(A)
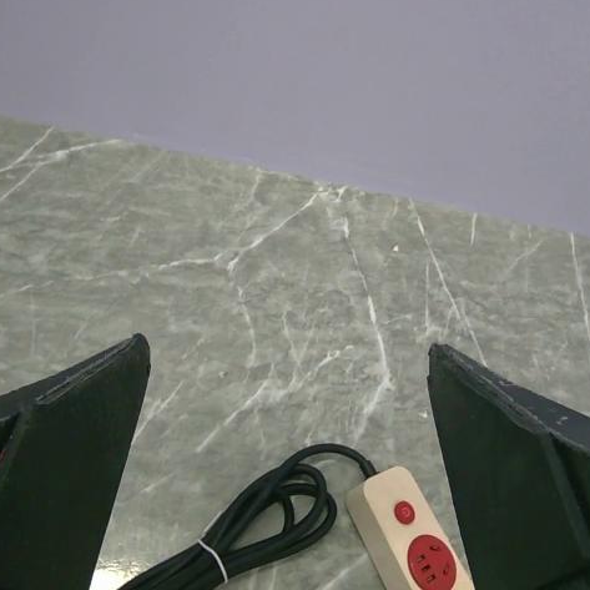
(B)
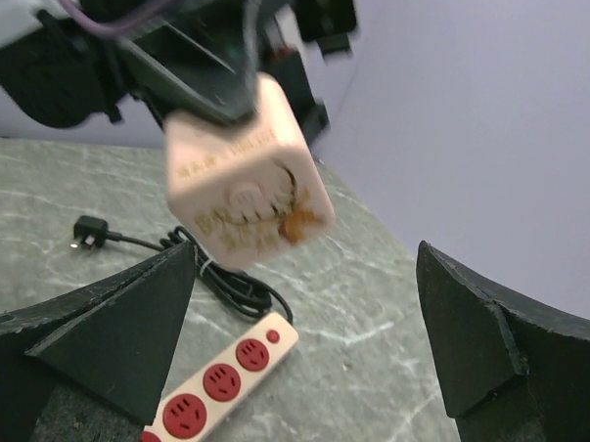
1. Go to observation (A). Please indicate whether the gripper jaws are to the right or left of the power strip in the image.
left
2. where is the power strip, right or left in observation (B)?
left
